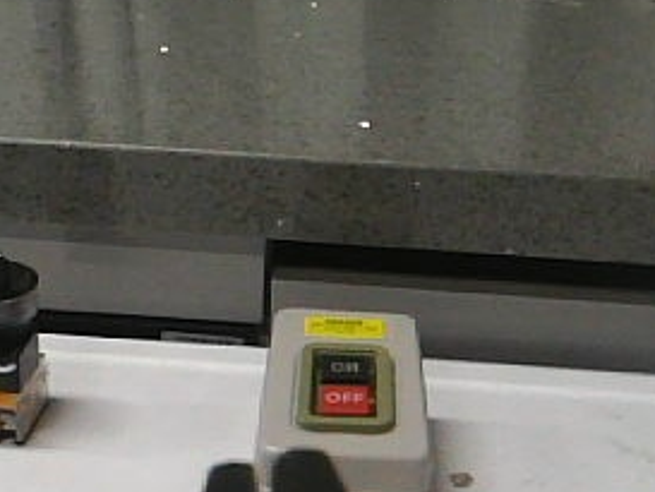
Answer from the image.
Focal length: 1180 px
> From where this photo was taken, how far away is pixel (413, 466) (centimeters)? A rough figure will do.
38 cm
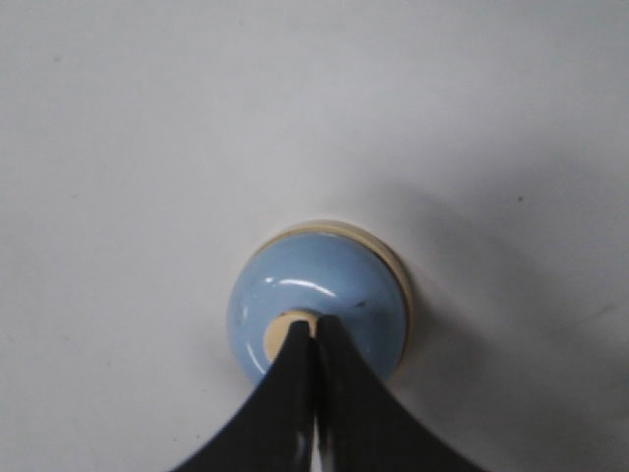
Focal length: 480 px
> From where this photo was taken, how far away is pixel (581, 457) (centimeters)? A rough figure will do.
16 cm
